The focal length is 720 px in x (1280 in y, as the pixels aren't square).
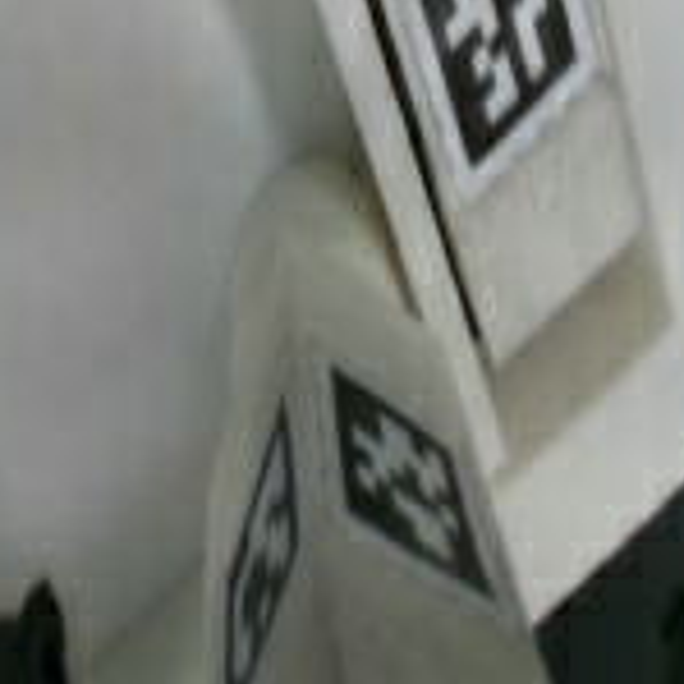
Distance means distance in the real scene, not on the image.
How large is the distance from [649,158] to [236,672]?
84mm

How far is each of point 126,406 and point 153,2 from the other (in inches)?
1.92

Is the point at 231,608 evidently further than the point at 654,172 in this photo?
No

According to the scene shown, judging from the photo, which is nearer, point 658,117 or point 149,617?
point 658,117

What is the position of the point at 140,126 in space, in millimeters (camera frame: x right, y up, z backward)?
(-39, 23, -137)

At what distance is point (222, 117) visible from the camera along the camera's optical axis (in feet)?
0.456

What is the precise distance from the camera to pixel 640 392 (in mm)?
136

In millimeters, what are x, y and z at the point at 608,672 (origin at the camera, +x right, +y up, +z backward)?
(69, -48, -194)

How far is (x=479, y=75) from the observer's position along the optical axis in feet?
0.385

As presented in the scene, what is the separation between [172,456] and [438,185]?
7.0cm

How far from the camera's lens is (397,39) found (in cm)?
11.4

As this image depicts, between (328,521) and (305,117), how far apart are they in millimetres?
72

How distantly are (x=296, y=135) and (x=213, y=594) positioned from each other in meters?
0.056

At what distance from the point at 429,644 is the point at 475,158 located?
0.059 m

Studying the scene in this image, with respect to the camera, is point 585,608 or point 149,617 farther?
point 585,608

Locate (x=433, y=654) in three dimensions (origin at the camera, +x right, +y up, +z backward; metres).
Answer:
(0.009, -0.018, -0.075)

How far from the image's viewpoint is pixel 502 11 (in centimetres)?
11.5

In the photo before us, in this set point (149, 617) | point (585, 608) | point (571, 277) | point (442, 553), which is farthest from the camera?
point (585, 608)

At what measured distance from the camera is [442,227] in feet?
0.410

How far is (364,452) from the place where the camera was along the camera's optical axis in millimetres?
91

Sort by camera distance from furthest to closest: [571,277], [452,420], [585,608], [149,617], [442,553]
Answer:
1. [585,608]
2. [149,617]
3. [571,277]
4. [452,420]
5. [442,553]

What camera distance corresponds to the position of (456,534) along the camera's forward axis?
0.090 meters

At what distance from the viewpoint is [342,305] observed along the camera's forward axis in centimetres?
11.2
